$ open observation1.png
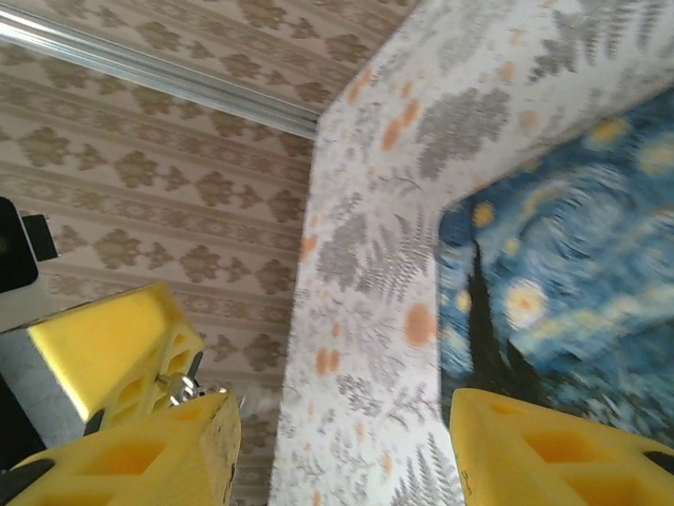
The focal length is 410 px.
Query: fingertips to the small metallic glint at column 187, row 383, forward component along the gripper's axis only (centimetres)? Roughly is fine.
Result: approximately 6 cm
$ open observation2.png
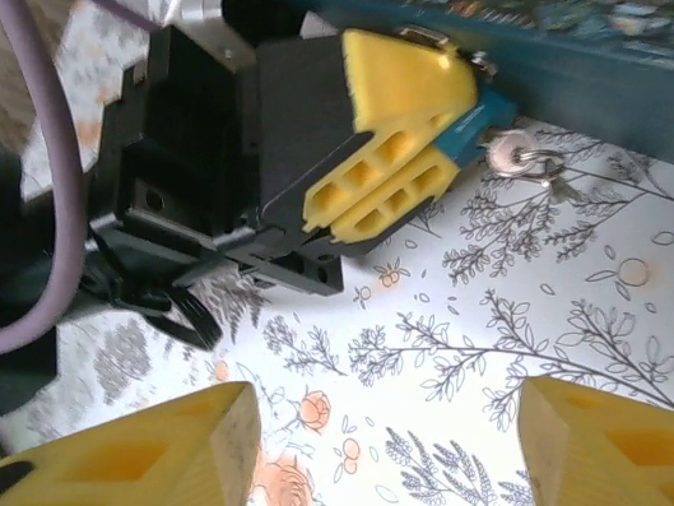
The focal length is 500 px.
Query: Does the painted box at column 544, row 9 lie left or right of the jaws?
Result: right
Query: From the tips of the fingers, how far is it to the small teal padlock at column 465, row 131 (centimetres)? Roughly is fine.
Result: approximately 8 cm
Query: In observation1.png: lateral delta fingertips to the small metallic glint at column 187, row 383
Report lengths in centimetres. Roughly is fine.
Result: left 6 cm
